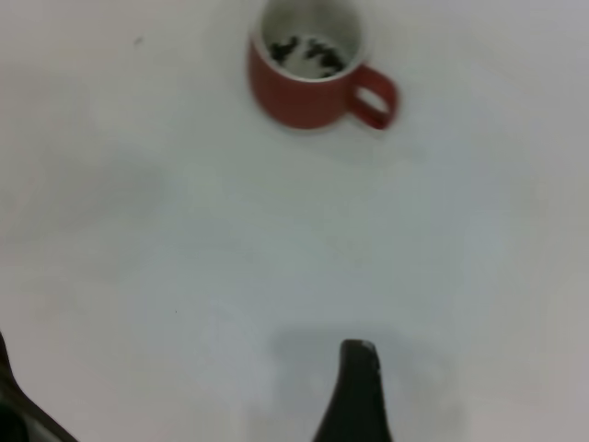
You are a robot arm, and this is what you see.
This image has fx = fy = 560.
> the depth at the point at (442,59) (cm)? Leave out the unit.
48.6
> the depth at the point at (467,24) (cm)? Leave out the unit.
49.4
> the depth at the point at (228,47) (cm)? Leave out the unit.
47.3
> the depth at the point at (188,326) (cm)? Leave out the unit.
42.8
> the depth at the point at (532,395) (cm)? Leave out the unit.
43.7
